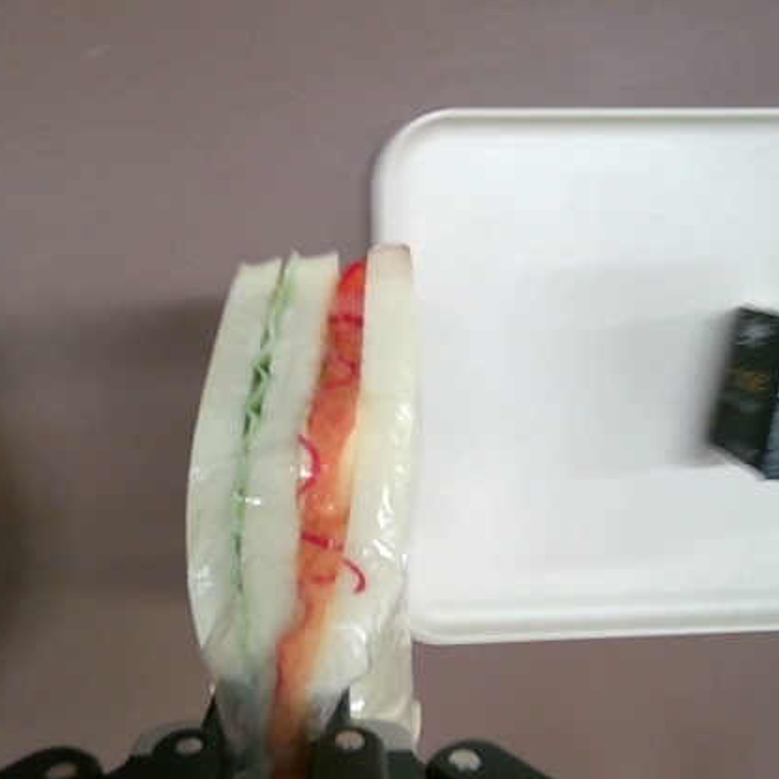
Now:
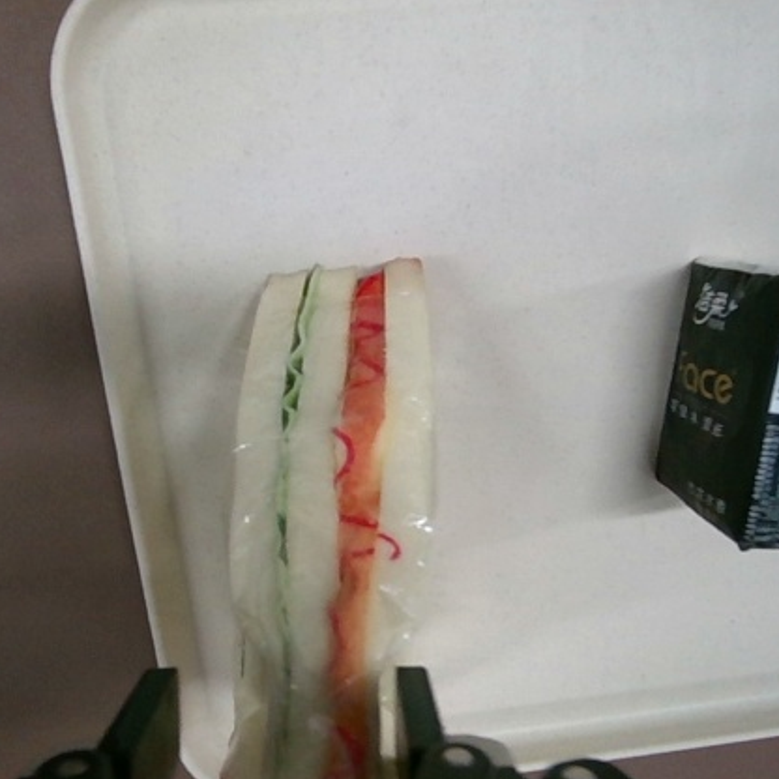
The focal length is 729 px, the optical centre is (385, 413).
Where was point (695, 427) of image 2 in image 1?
[735, 408]
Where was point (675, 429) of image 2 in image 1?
[723, 409]
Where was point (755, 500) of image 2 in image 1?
[768, 450]
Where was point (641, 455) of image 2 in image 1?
[701, 427]
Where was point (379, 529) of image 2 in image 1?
moved
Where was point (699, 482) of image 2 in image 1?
[735, 441]
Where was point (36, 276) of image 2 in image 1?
hidden
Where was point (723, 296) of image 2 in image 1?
[761, 328]
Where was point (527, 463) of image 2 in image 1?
[624, 426]
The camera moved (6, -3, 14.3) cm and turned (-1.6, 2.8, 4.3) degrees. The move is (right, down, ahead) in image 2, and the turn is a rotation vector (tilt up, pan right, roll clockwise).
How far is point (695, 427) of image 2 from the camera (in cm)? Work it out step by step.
Match in image 1: (735, 408)
Lens distortion: small
Without the rotation = (735, 408) rotated by (1.6, -2.8, -4.3) degrees = (690, 364)
Shift in y = 364 - 427 = -63 px
Pixels from centre = 364 - 413 = -49 px
Depth = (focal length * move down - pixels from centre * move ahead) / shift = (729 * (-3) - (-49) * 14.3) / (-63) = (-2187 - (-700.7)) / (-63) = -1486.3 / (-63) = 23.6 cm
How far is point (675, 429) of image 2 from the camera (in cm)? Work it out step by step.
Match in image 1: (723, 409)
Lens distortion: small
Without the rotation = (723, 409) rotated by (1.6, -2.8, -4.3) degrees = (679, 365)
Shift in y = 365 - 429 = -64 px
Pixels from centre = 365 - 413 = -48 px
Depth = (focal length * move down - pixels from centre * move ahead) / shift = (729 * (-3) - (-48) * 14.3) / (-64) = (-2187 - (-686.4)) / (-64) = -1500.6 / (-64) = 23.4 cm
